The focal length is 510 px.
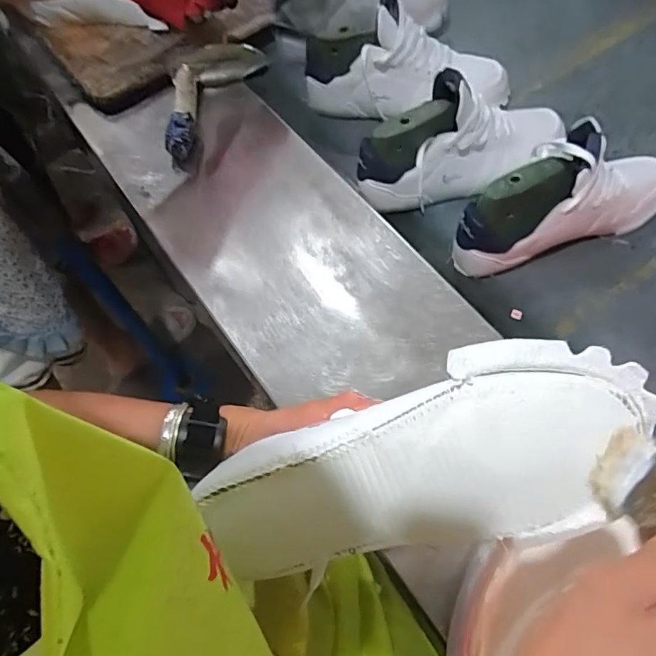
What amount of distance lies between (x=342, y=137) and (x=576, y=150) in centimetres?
39.2

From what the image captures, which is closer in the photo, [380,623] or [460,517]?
[460,517]

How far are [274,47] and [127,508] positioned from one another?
2.789 ft

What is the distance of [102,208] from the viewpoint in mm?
1722

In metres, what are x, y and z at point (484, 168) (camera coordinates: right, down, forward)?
(0.205, -0.196, 0.685)

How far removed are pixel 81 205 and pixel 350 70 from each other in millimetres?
1232

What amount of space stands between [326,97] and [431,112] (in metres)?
0.208

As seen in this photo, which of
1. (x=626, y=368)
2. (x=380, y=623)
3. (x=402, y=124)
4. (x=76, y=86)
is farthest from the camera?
(x=76, y=86)

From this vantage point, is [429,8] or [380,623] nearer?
[380,623]

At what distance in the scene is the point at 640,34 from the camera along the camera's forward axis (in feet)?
2.765

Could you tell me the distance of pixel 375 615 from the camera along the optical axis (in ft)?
1.331

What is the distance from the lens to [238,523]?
0.297 metres

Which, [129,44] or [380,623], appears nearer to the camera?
[380,623]

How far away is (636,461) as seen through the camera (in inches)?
9.48

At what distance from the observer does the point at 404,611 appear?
40.4 cm

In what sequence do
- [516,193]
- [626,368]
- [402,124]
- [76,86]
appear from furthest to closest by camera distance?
1. [76,86]
2. [402,124]
3. [516,193]
4. [626,368]

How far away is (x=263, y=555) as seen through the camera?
0.297 m

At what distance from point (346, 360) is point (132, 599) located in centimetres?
41.2

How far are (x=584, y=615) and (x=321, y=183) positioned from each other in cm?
59.0

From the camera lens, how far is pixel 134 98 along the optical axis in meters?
0.821

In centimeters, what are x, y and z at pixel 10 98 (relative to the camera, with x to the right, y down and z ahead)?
(-72.7, -50.6, 133.9)

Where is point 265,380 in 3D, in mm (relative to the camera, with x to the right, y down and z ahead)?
(-67, 64, 562)

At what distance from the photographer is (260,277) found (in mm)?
638
